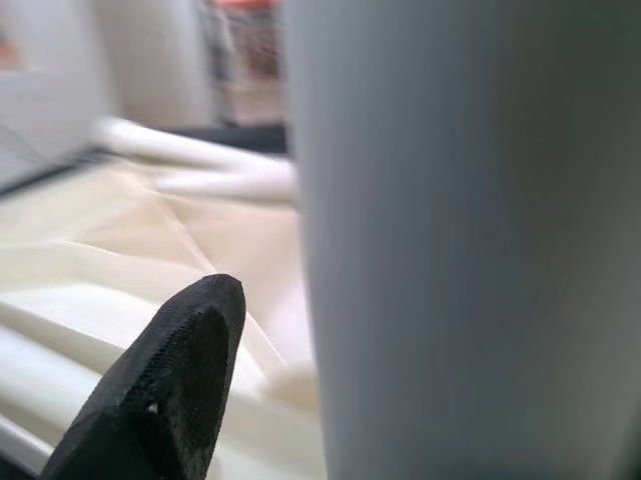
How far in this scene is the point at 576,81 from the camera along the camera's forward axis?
0.129 ft

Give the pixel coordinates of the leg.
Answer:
[461,241]

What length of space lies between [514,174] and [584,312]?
0.063ft

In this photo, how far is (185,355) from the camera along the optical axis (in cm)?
7.0

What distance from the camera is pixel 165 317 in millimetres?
78

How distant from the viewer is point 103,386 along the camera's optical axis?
0.069m

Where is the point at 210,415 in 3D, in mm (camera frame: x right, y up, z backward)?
(-19, -31, -70)

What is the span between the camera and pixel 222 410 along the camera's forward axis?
0.251 feet

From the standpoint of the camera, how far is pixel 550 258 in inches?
1.78

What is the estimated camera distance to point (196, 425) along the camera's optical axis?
0.065m

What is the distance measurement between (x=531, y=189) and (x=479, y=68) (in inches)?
0.54

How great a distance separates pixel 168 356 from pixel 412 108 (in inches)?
2.13

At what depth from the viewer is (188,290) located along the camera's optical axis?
0.279ft

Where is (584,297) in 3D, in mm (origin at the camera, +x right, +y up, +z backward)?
(30, -7, -46)
